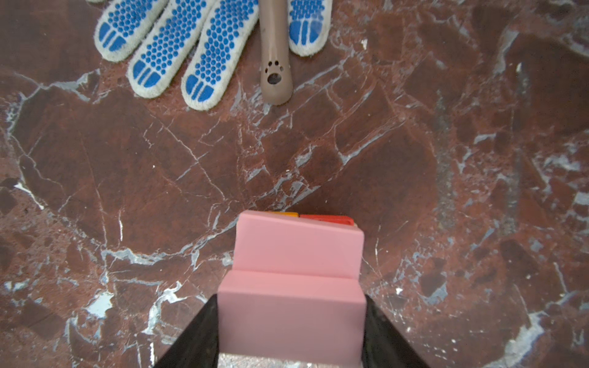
Could you estimate how far the spot at pixel [290, 240] is from the camera? -> 9.8 cm
Measure the straight-line distance from the spot at pixel [142, 184] to the held pink block at [290, 303]. -> 13.0 cm
Find the distance between the spot at pixel [140, 74] and the camera. -> 14.2 cm
the held pink block at [290, 303] vs the spot at pixel [117, 134], which is further away -> the spot at pixel [117, 134]
distance the spot at pixel [140, 74] and the spot at pixel [117, 134] -> 4.3 cm
depth of the spot at pixel [151, 328] -> 14.7 cm
